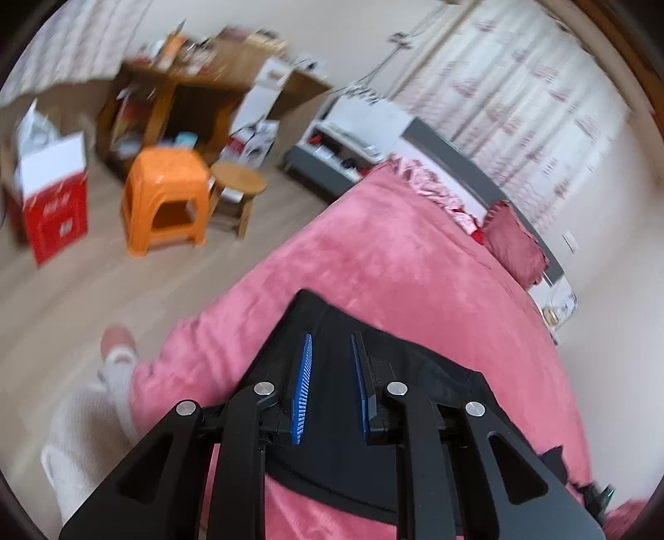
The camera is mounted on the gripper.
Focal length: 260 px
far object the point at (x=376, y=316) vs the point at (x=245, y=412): point at (x=376, y=316)
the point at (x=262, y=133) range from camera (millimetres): 1223
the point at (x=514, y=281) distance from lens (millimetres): 1597
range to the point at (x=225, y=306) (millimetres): 269
